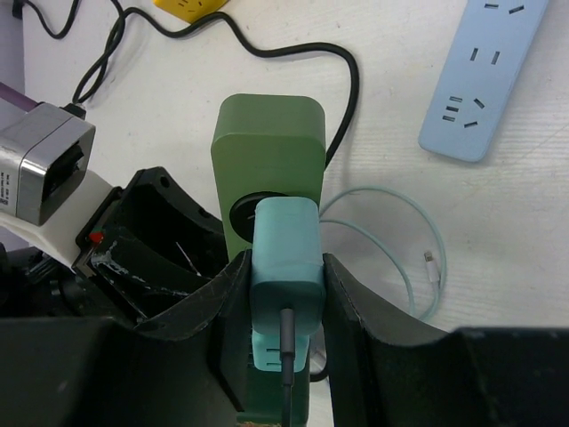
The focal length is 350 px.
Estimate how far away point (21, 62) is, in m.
0.70
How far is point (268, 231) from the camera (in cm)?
13.7
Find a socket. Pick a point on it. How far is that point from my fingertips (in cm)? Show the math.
Where the fingertips would meet: at (288, 261), depth ≈ 14.9 cm
Socket: at (496, 30), depth ≈ 21.3 cm
Ahead = object depth − fingertip depth = 21.3 − 14.9 = 6.4 cm
Right of the fingertips ≈ 12.8 cm
Down from the fingertips ≈ -13.4 cm
Straight-line distance = √(ahead² + right² + down²) = √(6.4² + 12.8² + (-13.4)²) = 19.6 cm
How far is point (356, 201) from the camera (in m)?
0.30
